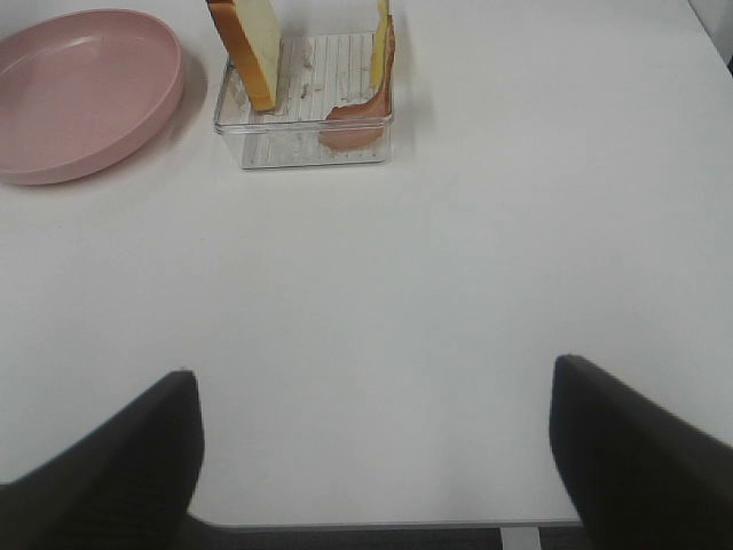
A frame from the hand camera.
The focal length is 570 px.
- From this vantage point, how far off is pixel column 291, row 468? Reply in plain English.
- The depth is 320 mm.
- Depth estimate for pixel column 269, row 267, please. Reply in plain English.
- 398 mm.
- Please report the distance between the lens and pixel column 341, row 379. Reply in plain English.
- Somewhere near 347 mm.
